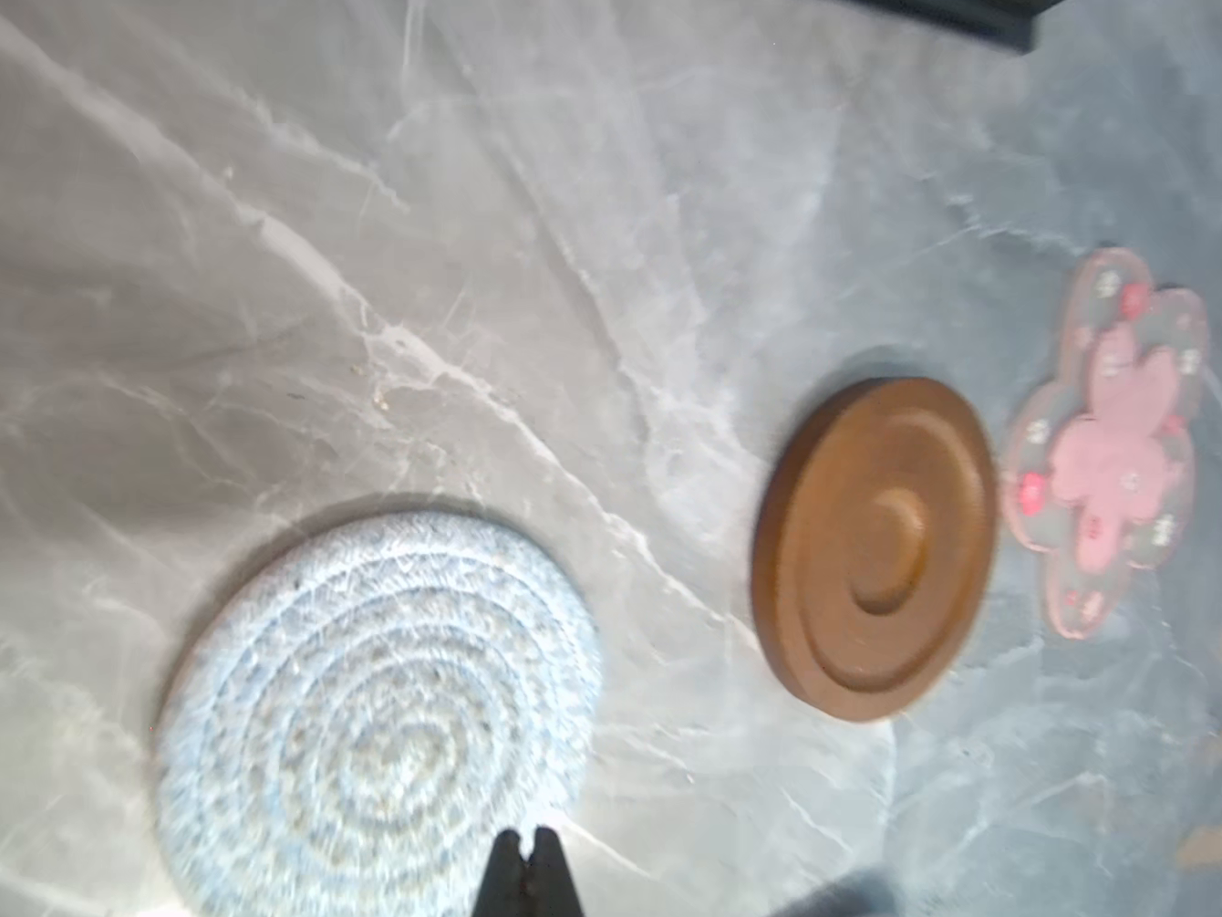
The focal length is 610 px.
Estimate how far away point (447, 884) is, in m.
0.164
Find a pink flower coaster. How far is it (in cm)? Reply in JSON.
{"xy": [1099, 453], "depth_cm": 26.5}
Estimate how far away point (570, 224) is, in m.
0.152
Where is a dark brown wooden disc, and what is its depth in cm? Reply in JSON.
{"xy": [874, 534], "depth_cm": 20.7}
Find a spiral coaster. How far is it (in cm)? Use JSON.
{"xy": [381, 704], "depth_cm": 14.5}
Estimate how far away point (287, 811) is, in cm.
14.3
